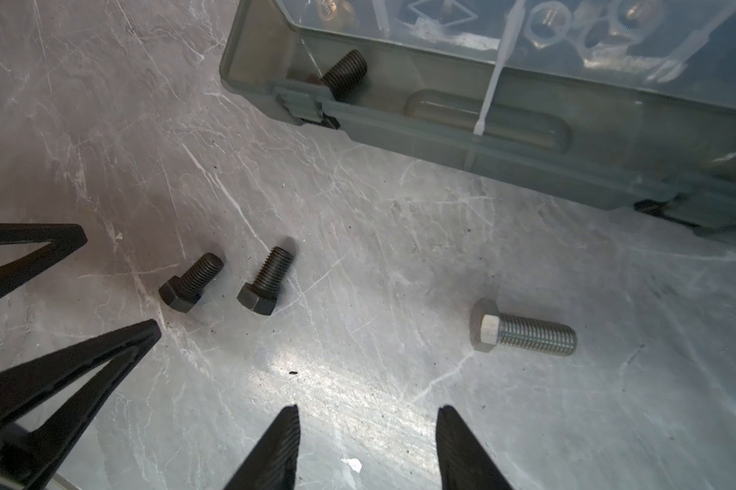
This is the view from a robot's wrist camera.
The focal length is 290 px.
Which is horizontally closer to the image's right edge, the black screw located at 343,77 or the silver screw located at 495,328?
The silver screw.
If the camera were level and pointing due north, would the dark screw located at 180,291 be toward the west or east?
West.
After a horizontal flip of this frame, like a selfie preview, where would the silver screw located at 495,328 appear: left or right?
Left.
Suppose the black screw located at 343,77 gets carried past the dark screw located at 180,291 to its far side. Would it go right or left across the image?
Left.
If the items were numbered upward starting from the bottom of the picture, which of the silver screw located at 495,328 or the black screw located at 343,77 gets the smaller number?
The silver screw.
